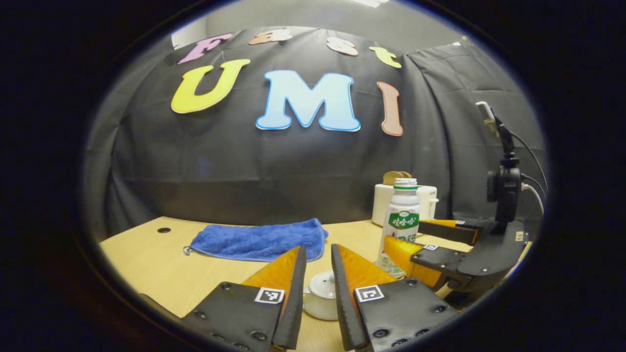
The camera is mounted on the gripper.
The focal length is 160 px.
The distance between the lens and the small white teapot near (320, 295) is 13.5 cm.
The blue towel near (258, 239) has a depth from the camera of 38.3 cm.
The depth of the bottle near (402, 225) is 18.8 cm.
In the comparison between the surface at (316, 295) and the surface at (264, 121), the closer to the camera is the surface at (316, 295).
The camera is separated from the surface at (418, 121) by 67.5 cm.
